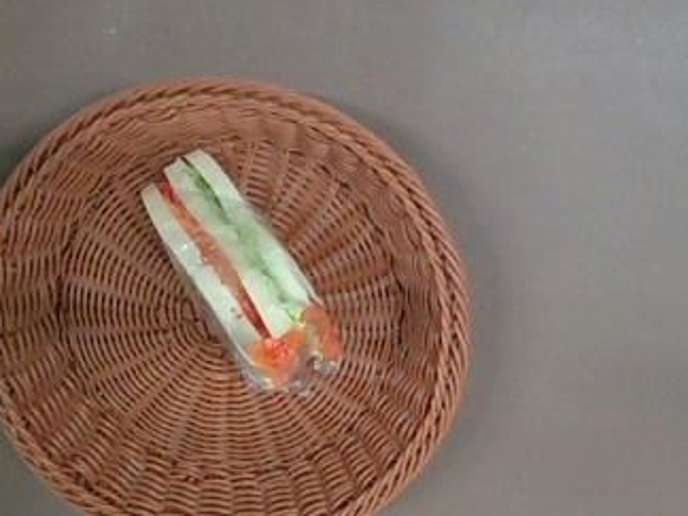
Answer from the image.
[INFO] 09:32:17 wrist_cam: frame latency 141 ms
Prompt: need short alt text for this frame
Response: Wrapped sandwich in a wicker basket

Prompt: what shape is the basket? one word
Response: Round

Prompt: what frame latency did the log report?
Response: The log reported a frame latency of 141 ms.

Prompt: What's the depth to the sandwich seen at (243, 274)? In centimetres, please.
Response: 42.0

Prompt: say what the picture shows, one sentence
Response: A sandwich in clear plastic wrap lies in a round brown wicker basket on a plain grey surface.

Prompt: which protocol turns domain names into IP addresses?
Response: DNS

